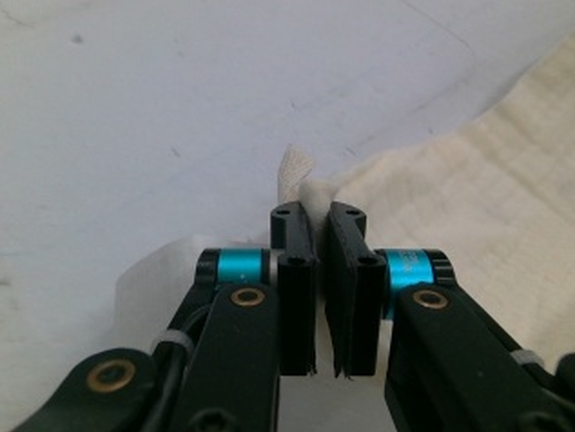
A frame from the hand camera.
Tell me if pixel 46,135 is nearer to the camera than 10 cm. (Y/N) N
